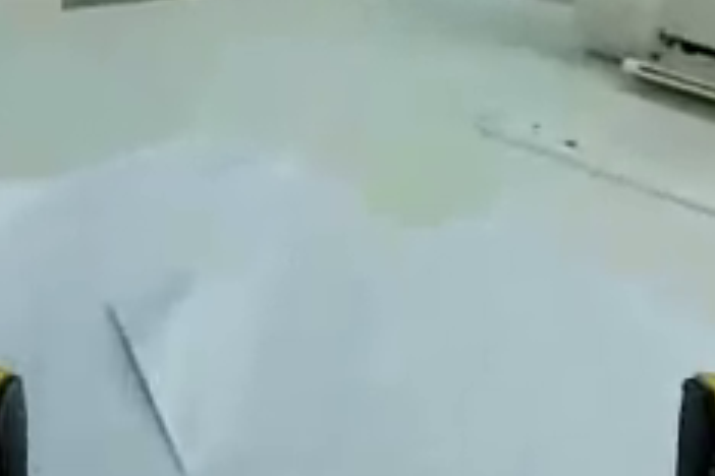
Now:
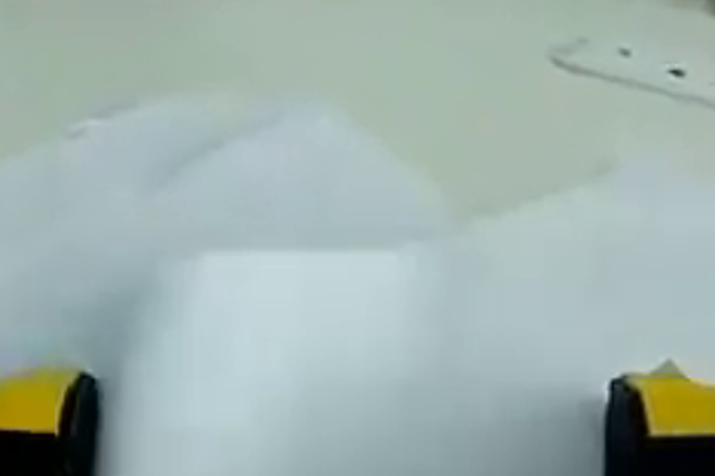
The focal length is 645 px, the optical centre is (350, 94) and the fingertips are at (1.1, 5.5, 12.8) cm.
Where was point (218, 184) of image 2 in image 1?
[195, 218]
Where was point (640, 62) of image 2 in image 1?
[546, 133]
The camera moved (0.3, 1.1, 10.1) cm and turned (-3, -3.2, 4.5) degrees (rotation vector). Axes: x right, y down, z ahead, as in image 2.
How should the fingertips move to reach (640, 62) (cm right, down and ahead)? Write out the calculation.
Same point in image 1: (546, 133)
Lens distortion: too large to triangulate
Depth by eye: about 32.3 cm
Right of the camera: about 15.6 cm
Down from the camera: about -1.7 cm
Offset = (right, down, depth) - fingertips = (15.6, -1.7, 32.3) - (1.1, 5.5, 12.8) = (14.5, -7.2, 19.5) cm
Between the fingers? no
